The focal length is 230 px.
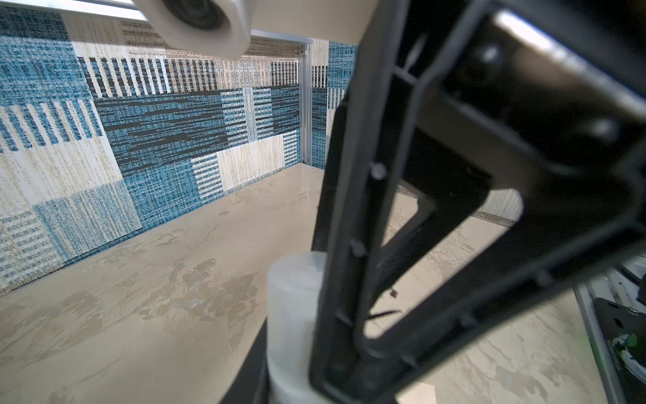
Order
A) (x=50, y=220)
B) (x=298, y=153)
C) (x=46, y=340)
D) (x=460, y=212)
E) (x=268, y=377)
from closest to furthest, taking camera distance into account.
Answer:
(x=268, y=377), (x=460, y=212), (x=46, y=340), (x=50, y=220), (x=298, y=153)

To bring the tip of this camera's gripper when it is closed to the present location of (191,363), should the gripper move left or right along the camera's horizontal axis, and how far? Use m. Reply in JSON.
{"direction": "left", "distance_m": 0.142}

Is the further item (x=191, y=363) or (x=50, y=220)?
(x=50, y=220)

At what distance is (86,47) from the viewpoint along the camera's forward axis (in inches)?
14.90

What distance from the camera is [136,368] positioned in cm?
26.7

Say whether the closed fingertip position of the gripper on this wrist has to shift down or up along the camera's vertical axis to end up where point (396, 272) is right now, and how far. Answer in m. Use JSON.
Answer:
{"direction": "up", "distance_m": 0.023}

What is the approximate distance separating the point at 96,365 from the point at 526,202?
0.418 metres

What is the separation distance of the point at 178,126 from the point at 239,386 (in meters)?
0.579

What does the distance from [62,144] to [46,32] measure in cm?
15.9

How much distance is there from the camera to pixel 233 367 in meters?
0.269

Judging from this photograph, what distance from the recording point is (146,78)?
45.4cm

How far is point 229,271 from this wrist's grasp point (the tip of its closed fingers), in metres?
0.339

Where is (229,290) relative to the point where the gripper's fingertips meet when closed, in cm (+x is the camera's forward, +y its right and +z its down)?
(26.8, -12.7, 9.2)

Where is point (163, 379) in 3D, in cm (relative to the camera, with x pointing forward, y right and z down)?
(25.9, -16.7, 19.7)

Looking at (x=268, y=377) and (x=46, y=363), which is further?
(x=46, y=363)

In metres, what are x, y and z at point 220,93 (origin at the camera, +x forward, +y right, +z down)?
(0.582, -0.229, -0.244)

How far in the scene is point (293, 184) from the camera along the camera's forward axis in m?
0.694

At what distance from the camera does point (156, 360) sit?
0.901ft

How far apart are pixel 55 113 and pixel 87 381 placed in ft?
1.256

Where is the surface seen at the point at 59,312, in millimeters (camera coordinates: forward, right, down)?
(327, -362, 159)

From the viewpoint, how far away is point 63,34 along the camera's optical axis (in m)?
0.354

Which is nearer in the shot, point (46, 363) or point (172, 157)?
point (46, 363)

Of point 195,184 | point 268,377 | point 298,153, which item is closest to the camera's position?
point 268,377

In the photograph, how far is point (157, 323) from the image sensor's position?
31.4 cm

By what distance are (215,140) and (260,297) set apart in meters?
0.418

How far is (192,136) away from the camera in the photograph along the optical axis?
21.89 inches

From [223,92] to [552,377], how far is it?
749 millimetres
